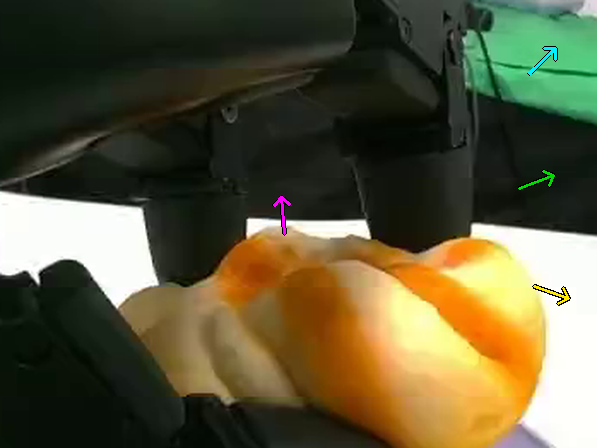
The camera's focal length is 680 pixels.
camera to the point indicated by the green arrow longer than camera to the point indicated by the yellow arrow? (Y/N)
Y
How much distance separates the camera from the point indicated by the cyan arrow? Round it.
84 centimeters
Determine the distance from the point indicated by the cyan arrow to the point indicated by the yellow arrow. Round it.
52 centimeters
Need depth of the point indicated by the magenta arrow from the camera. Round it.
72 centimeters
